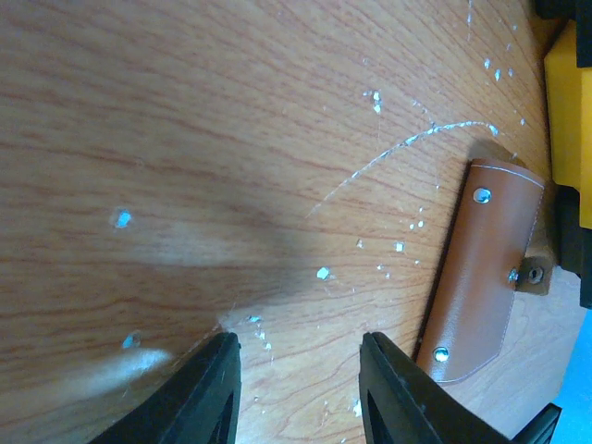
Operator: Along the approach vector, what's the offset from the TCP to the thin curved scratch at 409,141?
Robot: 57 millimeters more.
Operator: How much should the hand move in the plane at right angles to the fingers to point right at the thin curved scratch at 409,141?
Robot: 39 millimeters right and 44 millimeters up to line up with the thin curved scratch at 409,141.
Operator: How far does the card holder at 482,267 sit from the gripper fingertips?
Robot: approx 106 millimeters
